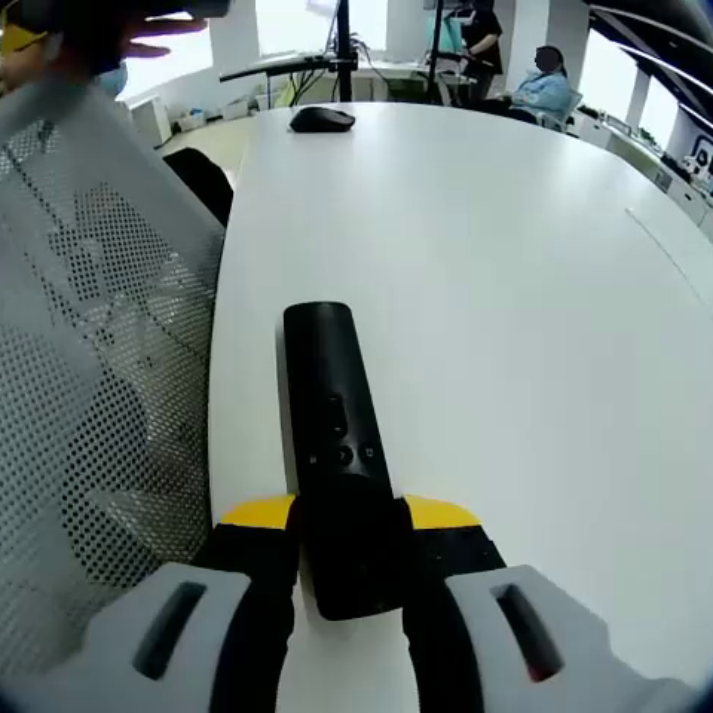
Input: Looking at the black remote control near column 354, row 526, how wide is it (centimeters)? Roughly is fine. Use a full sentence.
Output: Edge to edge, the black remote control near column 354, row 526 spans 4 cm.
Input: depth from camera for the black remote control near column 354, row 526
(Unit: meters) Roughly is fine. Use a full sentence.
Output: Looking through the camera, the black remote control near column 354, row 526 is about 0.11 m away.
